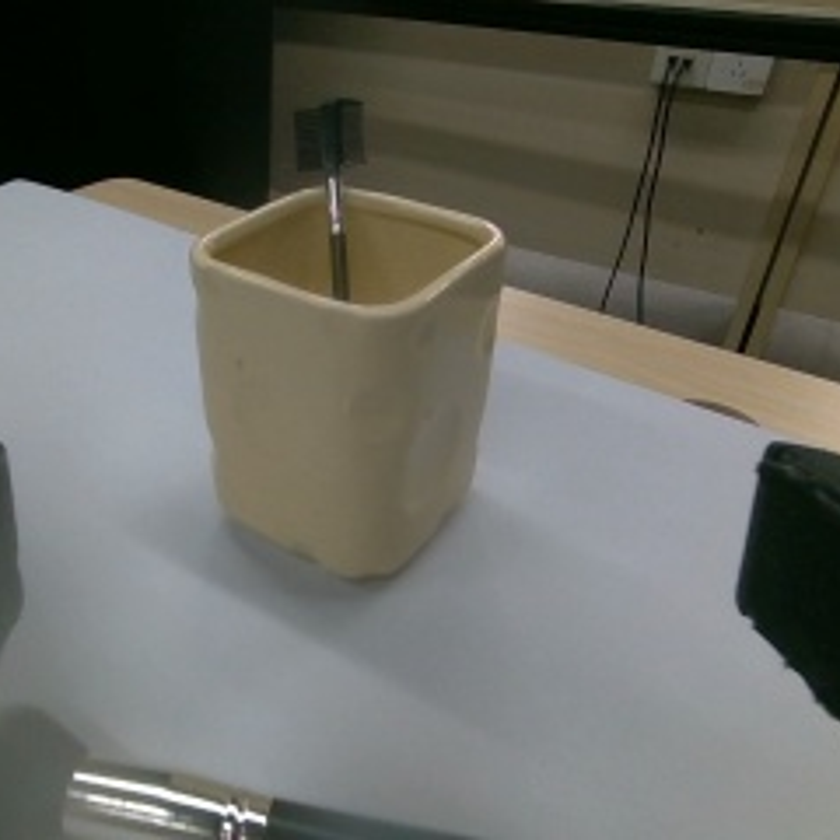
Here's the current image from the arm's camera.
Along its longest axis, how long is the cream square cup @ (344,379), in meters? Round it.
About 0.14 meters
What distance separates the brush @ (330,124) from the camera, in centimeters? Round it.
About 27 centimeters
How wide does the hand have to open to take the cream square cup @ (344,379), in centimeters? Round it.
About 9 centimeters
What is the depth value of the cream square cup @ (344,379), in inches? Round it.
About 8 inches
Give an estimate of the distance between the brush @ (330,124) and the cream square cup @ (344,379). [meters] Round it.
About 0.11 meters
